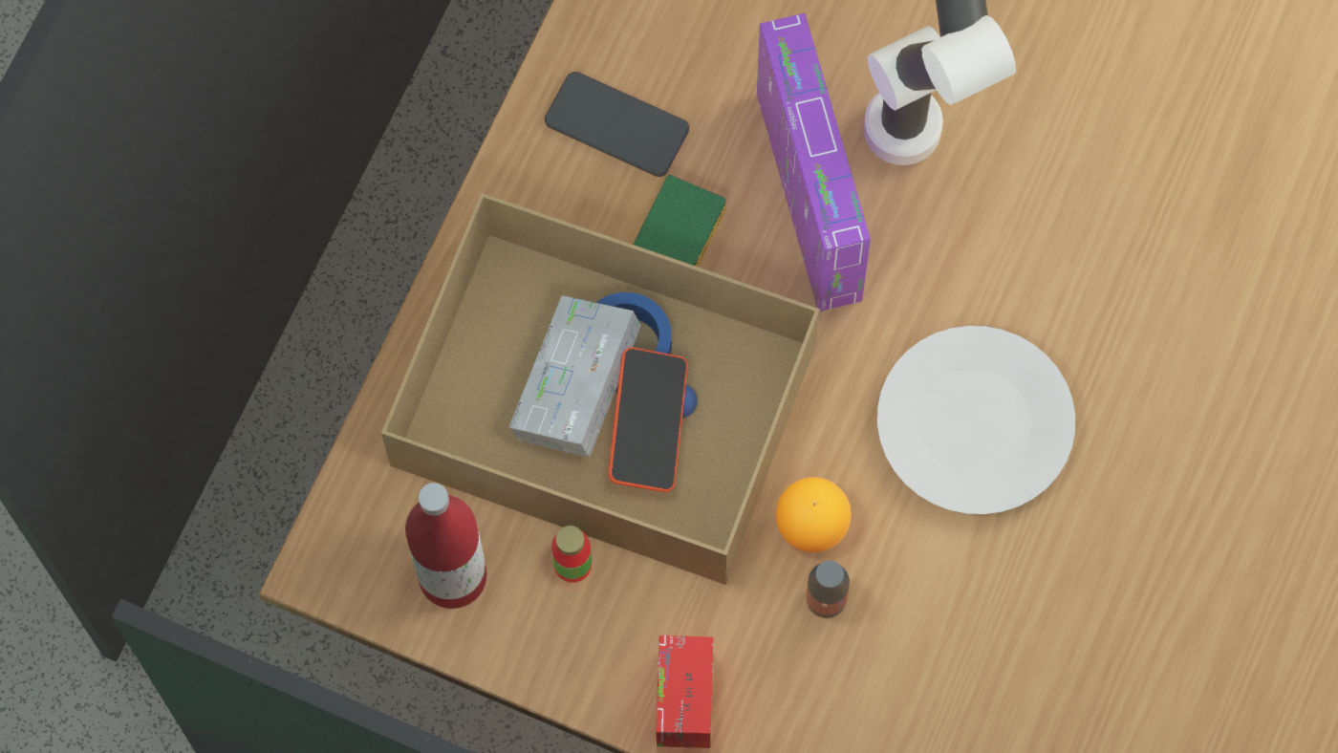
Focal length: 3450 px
how far apart the box located at (574, 376) and the point at (901, 18)
Use centimeters. Roughly is fine. Answer in JSON. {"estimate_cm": 61}
I'd like the distance from the camera to the bottle located at (571, 554). Use centimeters. Roughly is fine. Answer in JSON. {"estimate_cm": 374}
How far is the point at (996, 356) from me, looking through this camera? Use centimeters. Roughly is fine. Answer in JSON. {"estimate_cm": 390}
What's the distance to the box located at (574, 376) from the camera position? Use centimeters. Roughly is fine. Answer in JSON. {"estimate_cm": 380}
Depth reading at the sponge located at (681, 221)? Use centimeters. Roughly is fine. Answer in JSON. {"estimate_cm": 393}
Give the 3D distance separating the sponge located at (681, 221) and the bottle located at (571, 554). Use centimeters. Roughly is fine. Answer in JSON. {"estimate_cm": 43}
